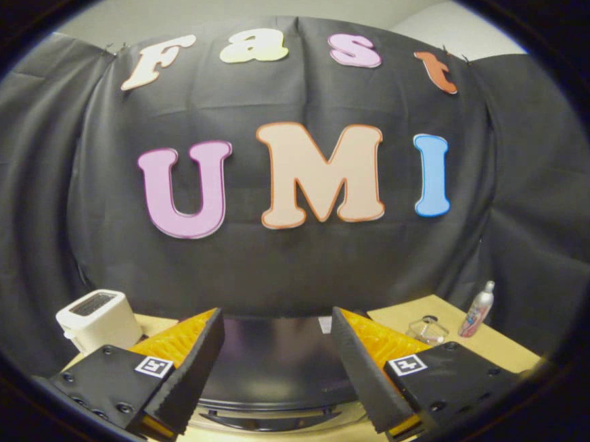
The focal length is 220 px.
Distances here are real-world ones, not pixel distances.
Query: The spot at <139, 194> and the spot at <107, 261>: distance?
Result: I get 0.309 m.
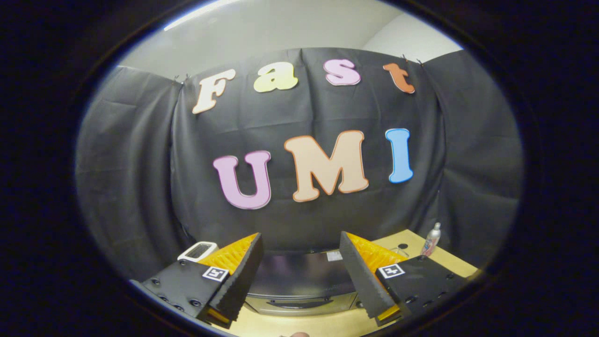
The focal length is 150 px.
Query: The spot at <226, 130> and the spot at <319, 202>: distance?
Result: I get 0.594 m.
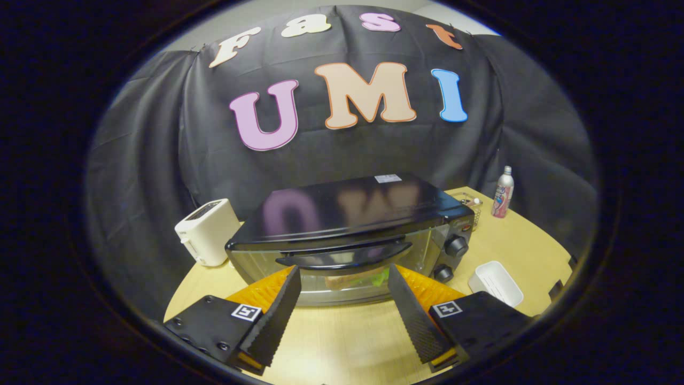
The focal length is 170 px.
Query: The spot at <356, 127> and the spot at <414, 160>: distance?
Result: I get 0.288 m.
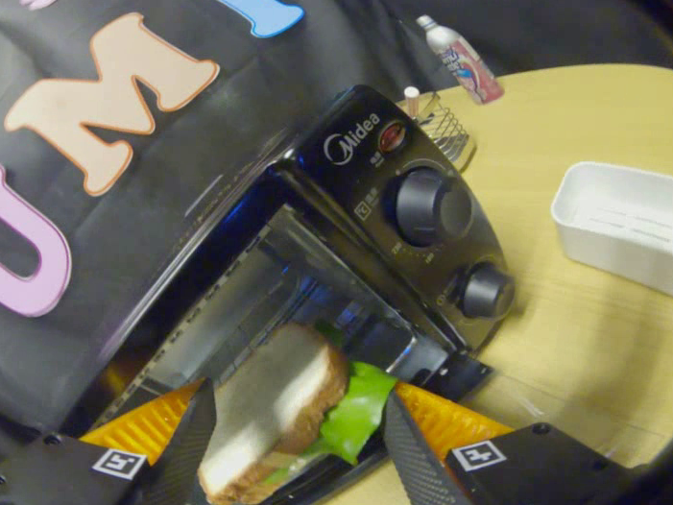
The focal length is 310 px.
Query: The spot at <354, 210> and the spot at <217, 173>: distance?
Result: I get 0.519 m.
